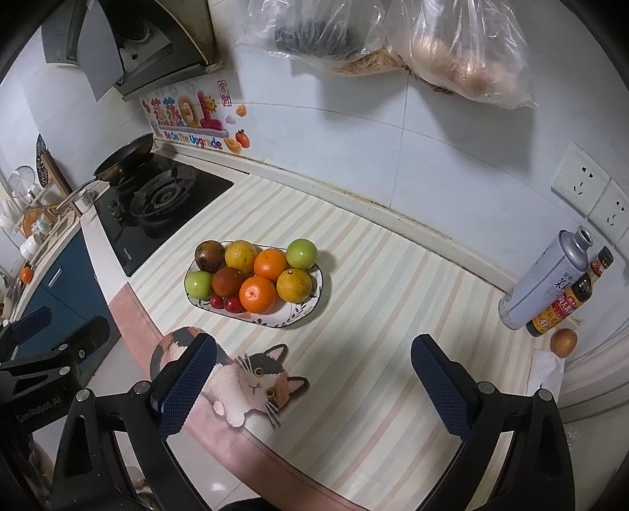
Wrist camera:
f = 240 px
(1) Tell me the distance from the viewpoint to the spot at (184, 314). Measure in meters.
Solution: 0.428 meters
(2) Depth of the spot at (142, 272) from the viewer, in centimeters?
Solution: 49.9 centimeters
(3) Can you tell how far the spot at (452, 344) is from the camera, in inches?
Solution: 14.1 inches
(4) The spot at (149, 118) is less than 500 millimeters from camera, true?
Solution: no
